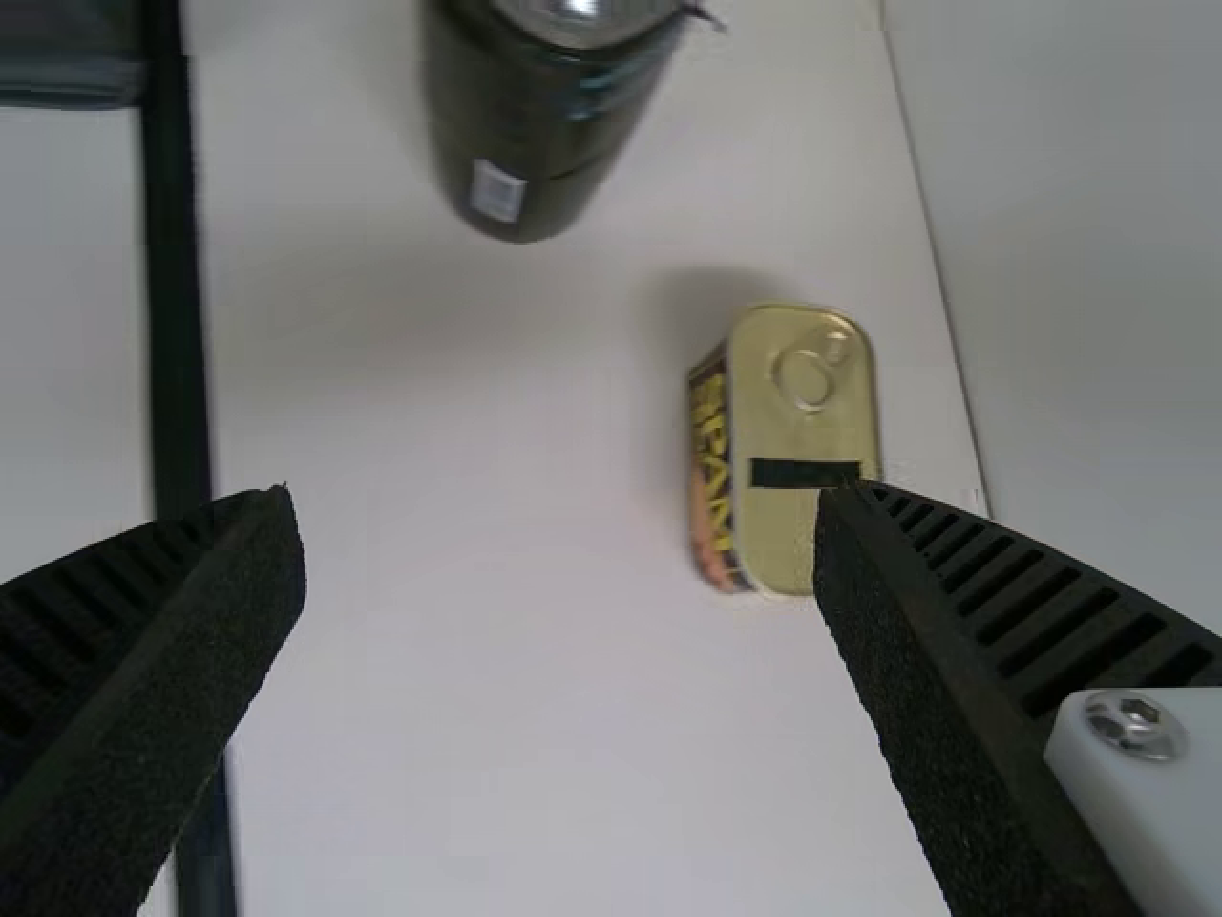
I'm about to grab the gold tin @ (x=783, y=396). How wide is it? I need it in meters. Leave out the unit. 0.063
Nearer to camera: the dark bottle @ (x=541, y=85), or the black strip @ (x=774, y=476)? dark bottle
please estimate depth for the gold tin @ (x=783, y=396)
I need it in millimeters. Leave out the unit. 252
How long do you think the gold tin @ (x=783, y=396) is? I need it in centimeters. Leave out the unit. 9.8
